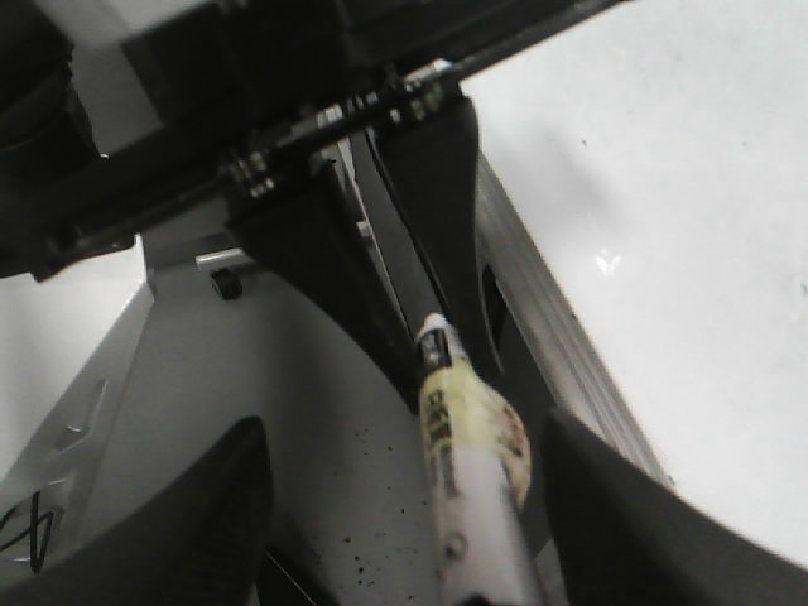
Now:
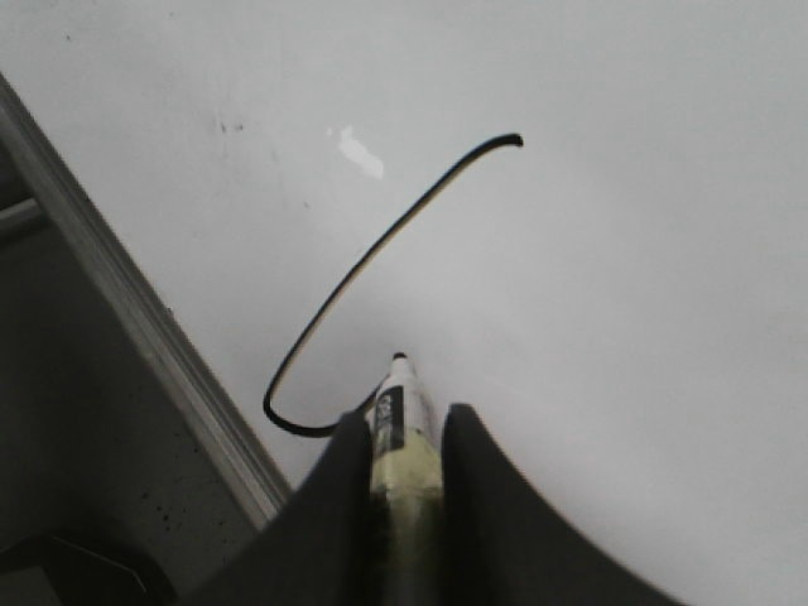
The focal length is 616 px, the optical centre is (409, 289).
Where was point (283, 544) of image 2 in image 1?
on the gripper
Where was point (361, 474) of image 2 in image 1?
on the gripper
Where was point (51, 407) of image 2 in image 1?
[289, 437]
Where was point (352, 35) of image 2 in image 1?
out of view
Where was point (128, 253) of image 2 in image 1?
[633, 415]
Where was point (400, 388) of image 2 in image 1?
moved
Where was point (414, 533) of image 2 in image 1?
moved
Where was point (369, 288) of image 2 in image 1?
out of view
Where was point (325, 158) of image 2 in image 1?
out of view
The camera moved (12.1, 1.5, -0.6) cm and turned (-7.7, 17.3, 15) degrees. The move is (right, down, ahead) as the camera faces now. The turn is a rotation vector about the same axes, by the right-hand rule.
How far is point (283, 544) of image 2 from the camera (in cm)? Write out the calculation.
Same point in image 1: it moves with the camera, so can't triangulate
Depth ≈ 7.1 cm
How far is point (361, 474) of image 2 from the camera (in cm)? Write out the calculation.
Same point in image 1: it moves with the camera, so can't triangulate
Depth ≈ 8.9 cm
